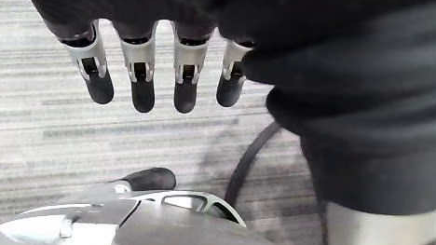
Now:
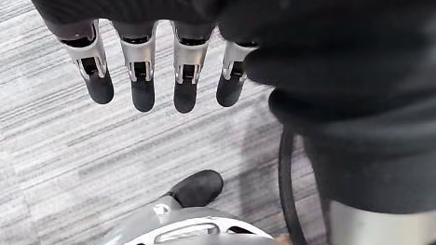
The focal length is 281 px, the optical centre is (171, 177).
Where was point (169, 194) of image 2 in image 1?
[124, 179]
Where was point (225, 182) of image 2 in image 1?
[178, 184]
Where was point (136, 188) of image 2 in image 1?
[94, 165]
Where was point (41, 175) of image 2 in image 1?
[6, 123]
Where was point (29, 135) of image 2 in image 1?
[7, 81]
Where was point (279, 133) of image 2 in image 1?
[239, 157]
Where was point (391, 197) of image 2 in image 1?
on the gripper
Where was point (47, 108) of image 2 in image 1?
[33, 62]
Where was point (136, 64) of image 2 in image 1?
on the gripper
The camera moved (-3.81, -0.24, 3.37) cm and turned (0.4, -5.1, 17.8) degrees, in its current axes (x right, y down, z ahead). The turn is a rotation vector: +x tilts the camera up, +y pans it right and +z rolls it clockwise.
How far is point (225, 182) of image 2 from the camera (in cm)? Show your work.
Same point in image 1: (178, 184)
Lens distortion: small
With the camera's turn undone = (178, 184) rotated by (-0.4, 5.1, -17.8) degrees = (205, 180)
Parallax in x = 205 - 225 = -20 px
Pixels from centre = 205 - 171 = 34 px
Depth = (focal length · move right - pixels from centre · move ahead) / parallax = (281 · (-3.81) - 34 · 3.37) / (-20) = (-1070.61 - 114.58) / (-20) = -1185.19 / (-20) = 59.3 cm
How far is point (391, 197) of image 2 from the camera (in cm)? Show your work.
Same point in image 1: it moves with the camera, so can't triangulate
Estimated depth ≈ 8.0 cm
